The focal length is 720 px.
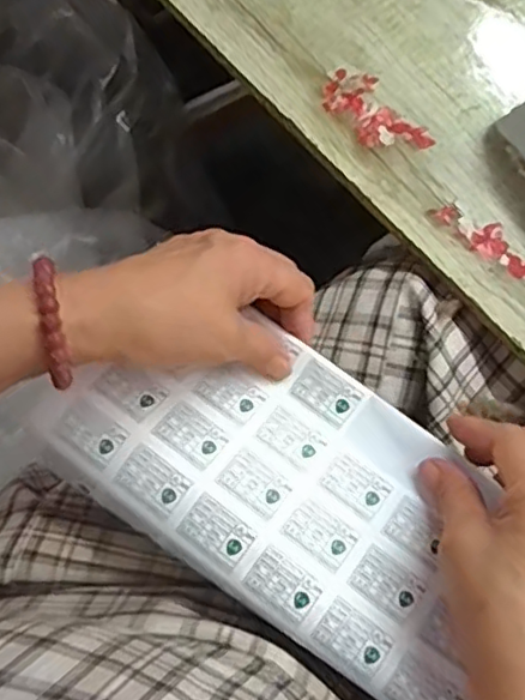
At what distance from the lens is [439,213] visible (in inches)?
15.92

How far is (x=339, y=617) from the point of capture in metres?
0.33

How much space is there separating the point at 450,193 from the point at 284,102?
11.2 centimetres

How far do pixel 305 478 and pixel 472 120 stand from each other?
23.2cm

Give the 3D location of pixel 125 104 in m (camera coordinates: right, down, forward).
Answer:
(-0.129, -0.238, 0.714)

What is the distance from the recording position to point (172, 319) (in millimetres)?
318

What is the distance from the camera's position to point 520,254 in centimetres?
39.5

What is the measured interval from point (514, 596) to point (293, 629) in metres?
0.11

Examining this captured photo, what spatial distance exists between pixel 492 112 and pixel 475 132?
0.053ft

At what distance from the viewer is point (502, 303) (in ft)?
1.28

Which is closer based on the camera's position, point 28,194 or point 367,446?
point 367,446

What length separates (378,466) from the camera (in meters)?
0.37

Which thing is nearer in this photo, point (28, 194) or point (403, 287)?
point (403, 287)

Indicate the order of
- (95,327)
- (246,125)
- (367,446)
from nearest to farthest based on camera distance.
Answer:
1. (95,327)
2. (367,446)
3. (246,125)

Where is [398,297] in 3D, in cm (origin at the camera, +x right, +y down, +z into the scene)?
(7.9, -3.0, 40.7)

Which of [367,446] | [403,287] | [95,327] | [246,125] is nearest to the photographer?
[95,327]

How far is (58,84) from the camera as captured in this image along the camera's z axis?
2.480 ft

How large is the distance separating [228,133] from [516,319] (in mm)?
671

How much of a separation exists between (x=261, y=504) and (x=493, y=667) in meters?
0.13

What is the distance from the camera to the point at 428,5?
1.426 feet

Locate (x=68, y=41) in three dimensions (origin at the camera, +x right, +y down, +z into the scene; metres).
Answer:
(-0.181, -0.296, 0.711)

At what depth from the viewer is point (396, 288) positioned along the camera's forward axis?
41.0 cm

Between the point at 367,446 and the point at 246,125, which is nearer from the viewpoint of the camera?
the point at 367,446
